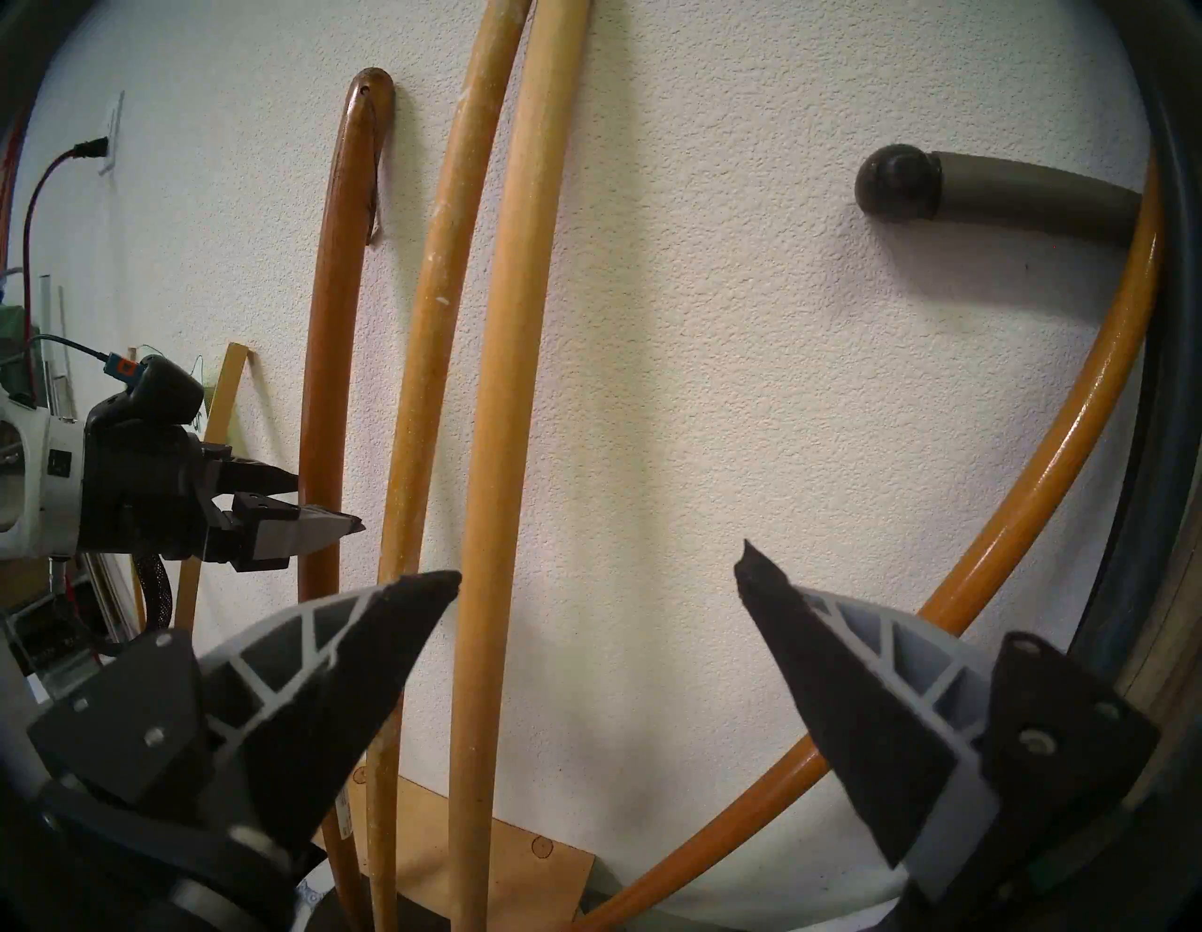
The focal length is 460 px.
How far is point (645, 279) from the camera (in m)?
0.28
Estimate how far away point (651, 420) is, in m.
0.31
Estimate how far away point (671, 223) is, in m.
0.26
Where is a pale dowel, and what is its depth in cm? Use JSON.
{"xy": [557, 34], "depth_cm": 21.4}
